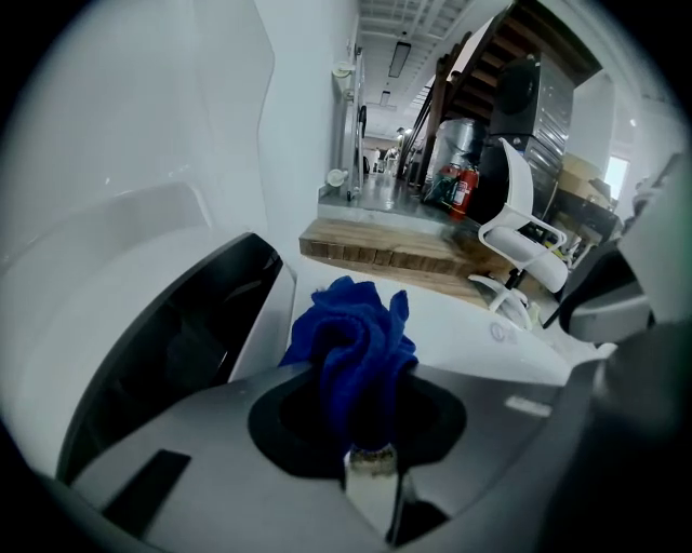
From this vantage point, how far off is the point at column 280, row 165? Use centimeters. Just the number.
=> 49.0
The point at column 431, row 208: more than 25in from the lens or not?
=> Yep
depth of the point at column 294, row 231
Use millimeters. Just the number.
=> 754
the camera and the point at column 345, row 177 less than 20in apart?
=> Nope
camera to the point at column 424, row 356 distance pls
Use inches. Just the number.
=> 5.6
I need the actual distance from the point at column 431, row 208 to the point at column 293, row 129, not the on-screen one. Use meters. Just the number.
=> 1.295
